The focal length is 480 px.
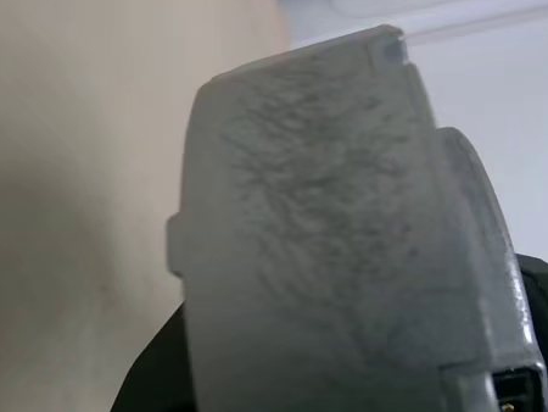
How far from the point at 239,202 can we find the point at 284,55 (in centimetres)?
2.5

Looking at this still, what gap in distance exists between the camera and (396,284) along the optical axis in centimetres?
6.0

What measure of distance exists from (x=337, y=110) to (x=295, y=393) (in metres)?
0.04

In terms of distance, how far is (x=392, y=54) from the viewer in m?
0.07

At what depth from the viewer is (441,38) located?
84.6 cm

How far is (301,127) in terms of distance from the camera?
2.62 inches

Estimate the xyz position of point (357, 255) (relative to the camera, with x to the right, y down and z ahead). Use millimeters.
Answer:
(11, 6, 61)

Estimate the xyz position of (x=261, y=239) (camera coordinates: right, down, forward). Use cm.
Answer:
(-0.2, 0.4, 6.4)

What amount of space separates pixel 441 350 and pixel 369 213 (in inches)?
0.75

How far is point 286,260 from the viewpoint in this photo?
63 mm

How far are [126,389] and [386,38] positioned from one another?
65 millimetres

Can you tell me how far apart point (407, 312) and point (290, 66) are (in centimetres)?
3.9

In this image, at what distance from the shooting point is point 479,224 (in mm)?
63

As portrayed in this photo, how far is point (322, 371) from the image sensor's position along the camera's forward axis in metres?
0.06

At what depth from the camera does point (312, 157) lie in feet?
0.21

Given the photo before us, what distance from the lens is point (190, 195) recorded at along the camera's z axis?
2.68 inches

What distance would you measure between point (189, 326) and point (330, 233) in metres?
0.02

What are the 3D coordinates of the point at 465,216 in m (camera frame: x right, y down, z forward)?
(0.025, 0.001, 0.062)
